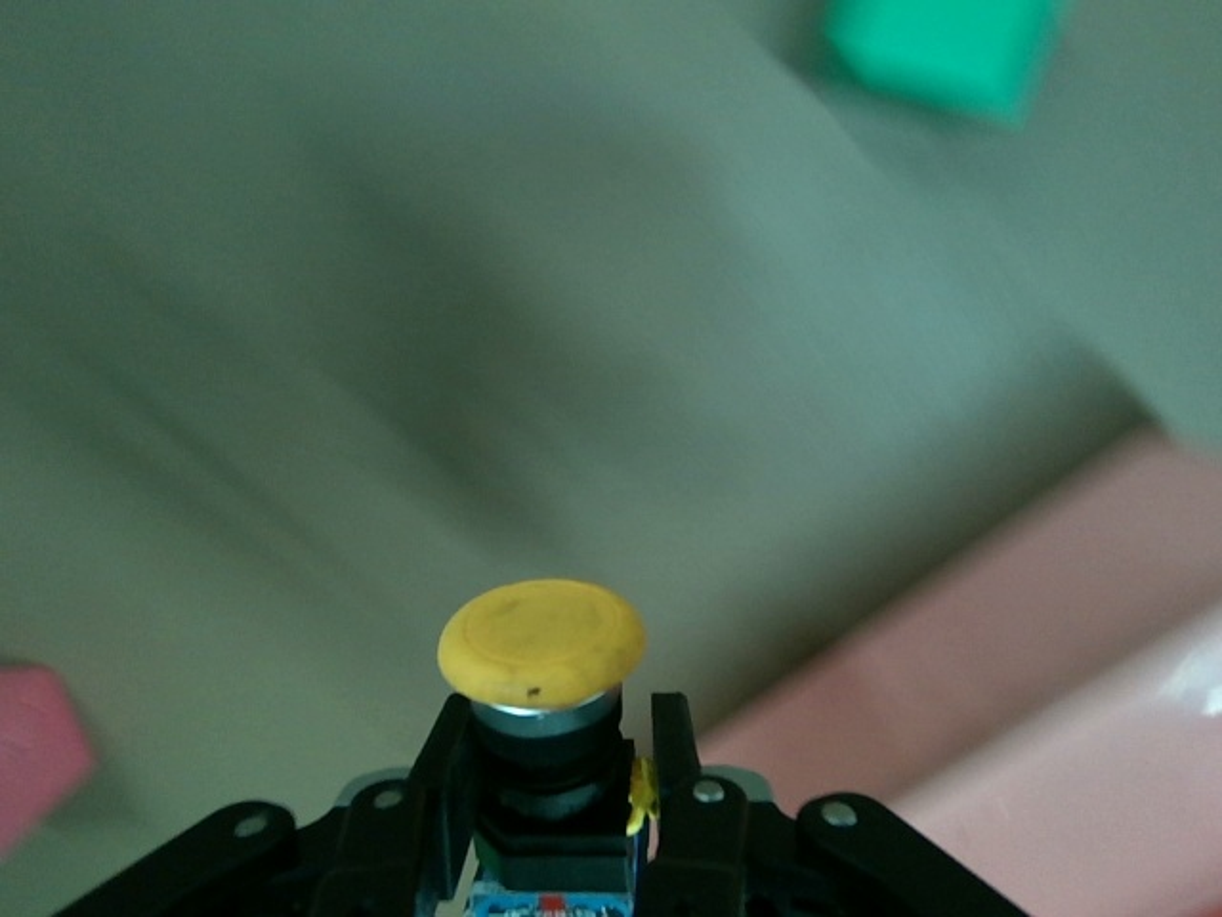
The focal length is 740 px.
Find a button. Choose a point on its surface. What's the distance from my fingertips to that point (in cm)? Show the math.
Where the fingertips would meet: at (566, 730), depth: about 16.4 cm
Button: at (545, 660), depth: about 13.4 cm
Forward = object depth - fingertip depth = 13.4 - 16.4 = -3.0 cm
Right of the fingertips: about -0.2 cm
Down from the fingertips: about -2.4 cm
Distance = sqrt(forward^2 + right^2 + down^2) = sqrt((-3.0)^2 + (-0.2)^2 + (-2.4)^2) = 3.8 cm
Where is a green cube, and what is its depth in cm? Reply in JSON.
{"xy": [946, 50], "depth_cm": 19.3}
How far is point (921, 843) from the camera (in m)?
0.102
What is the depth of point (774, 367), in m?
0.275
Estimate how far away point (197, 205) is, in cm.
27.3
